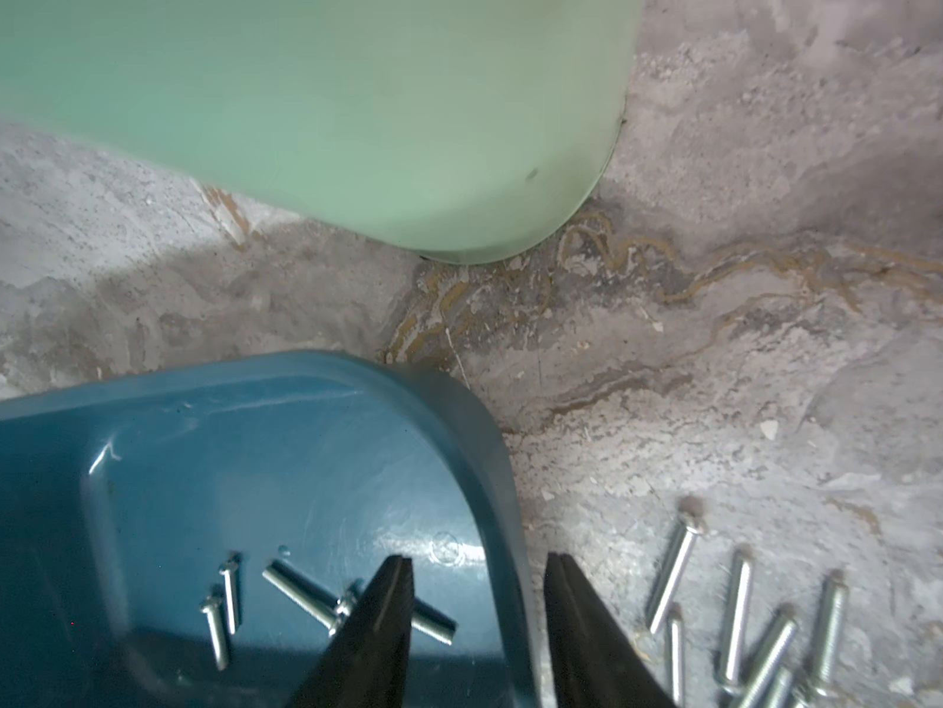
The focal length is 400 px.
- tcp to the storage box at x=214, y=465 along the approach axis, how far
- Along the tool axis, the storage box at x=214, y=465 sits beyond the tool tip by 0.077 metres.
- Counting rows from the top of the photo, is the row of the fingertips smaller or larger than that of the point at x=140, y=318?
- The row number is larger for the fingertips.
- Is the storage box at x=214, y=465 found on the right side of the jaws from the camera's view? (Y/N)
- N
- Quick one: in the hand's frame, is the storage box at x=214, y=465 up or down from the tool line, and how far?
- For the arm to point straight at the storage box at x=214, y=465, its up/down shift in the gripper frame is 0.038 metres down.
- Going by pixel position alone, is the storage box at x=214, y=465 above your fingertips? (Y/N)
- Y.
